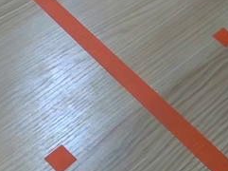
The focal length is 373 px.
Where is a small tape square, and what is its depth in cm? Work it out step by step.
Position in the image: (61, 160)
Opposite edges: (52, 167), (68, 151)
Apparent size = √((68 - 52)² + (167 - 151)²) = 23 px
Physical size ≈ 1.9 cm
Distance = focal length · physical size / apparent size = 373 · 1.9 / 23 = 30.8 cm
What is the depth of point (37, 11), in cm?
41.7
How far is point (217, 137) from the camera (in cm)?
32.5
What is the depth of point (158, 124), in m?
0.333
